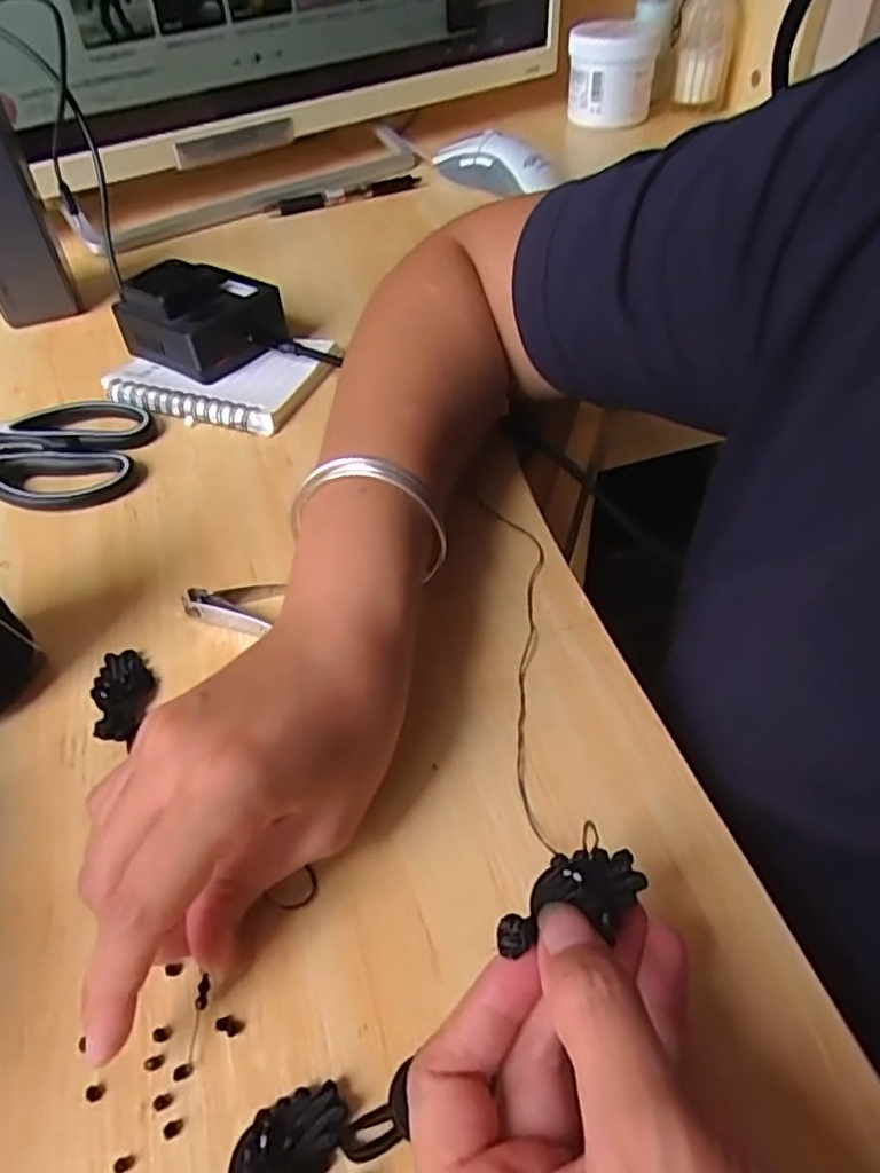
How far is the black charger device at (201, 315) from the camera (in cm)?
44.4
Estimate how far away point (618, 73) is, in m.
0.706
